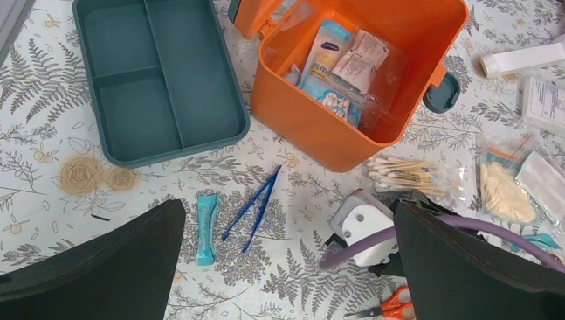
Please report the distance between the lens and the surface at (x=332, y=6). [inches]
It's about 20.2 inches away.
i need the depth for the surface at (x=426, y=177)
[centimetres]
It's roughly 47.9 centimetres from the lens.
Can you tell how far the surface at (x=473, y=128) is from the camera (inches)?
Looks like 20.3 inches.
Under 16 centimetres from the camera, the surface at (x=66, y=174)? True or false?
False
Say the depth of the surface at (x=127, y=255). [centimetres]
Close to 10.1 centimetres.
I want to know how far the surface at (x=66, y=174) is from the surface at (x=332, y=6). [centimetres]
Close to 38.9 centimetres.
